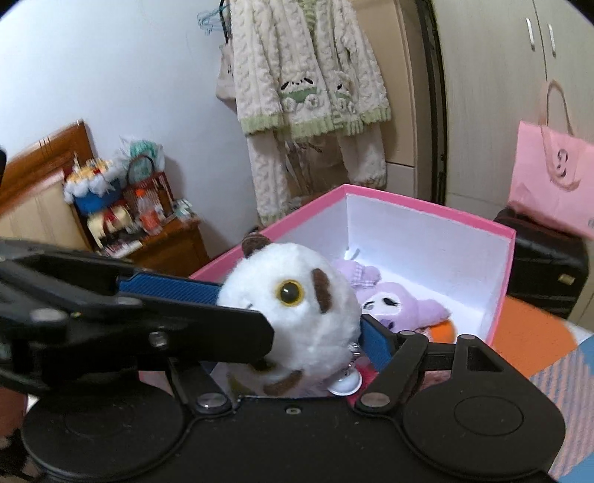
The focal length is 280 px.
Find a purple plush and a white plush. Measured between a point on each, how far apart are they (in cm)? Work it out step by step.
Purple plush: pixel (390, 304), depth ~ 21.3 cm
White plush: pixel (312, 341), depth ~ 11.4 cm
Difference across the image ~ 7.1 cm
Depth difference = 21.3 - 11.4 = 9.9 cm
Distance = sqrt(difference across the image**2 + depth difference**2) = sqrt(7.1**2 + 9.9**2) = 12.2 cm
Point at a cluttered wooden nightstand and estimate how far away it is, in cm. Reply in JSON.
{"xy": [176, 252], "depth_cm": 100.1}
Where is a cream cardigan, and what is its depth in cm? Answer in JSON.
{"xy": [308, 76], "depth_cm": 72.3}
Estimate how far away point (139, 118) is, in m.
1.001
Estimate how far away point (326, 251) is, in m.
0.337
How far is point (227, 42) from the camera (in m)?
1.028
